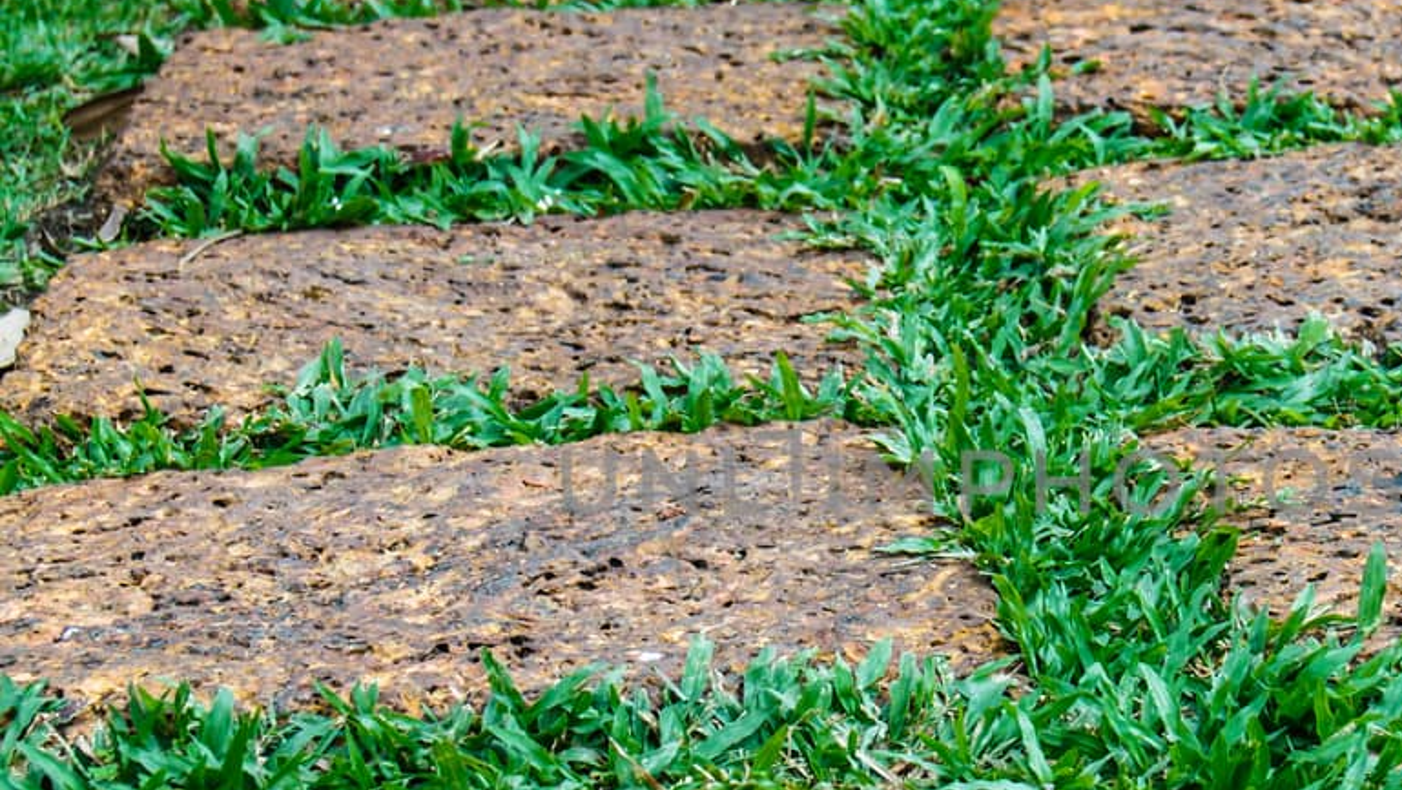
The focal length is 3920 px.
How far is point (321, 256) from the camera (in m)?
1.982
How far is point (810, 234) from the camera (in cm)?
198.8
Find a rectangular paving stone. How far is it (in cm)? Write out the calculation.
Pixel: (480, 86)
Edges: (123, 115), (835, 50)
Apparent span = √((835 - 123)² + (115 - 50)²) = 715 px
Real span ≈ 39.0 cm
Distance from the camera = focal length · real span / apparent span = 3920 · 39.0 / 715 = 213.8 cm
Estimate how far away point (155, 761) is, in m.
1.613
